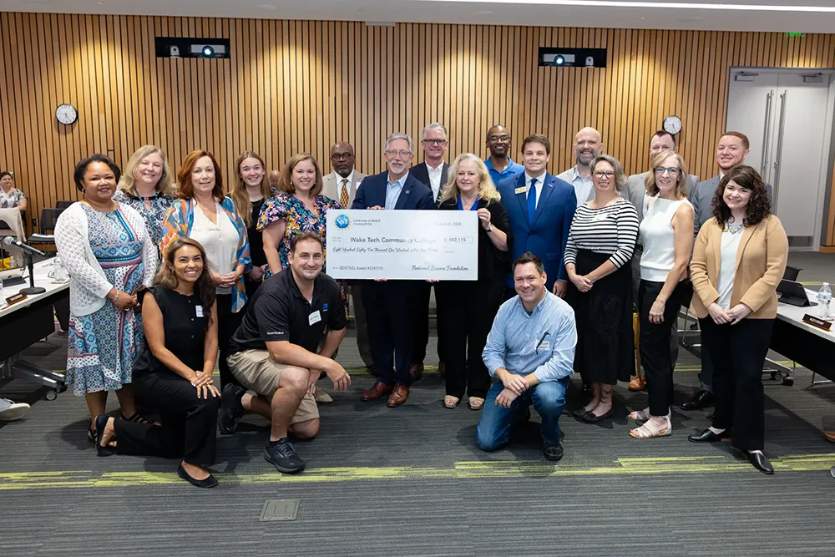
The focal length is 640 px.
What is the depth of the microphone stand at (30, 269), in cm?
420.5
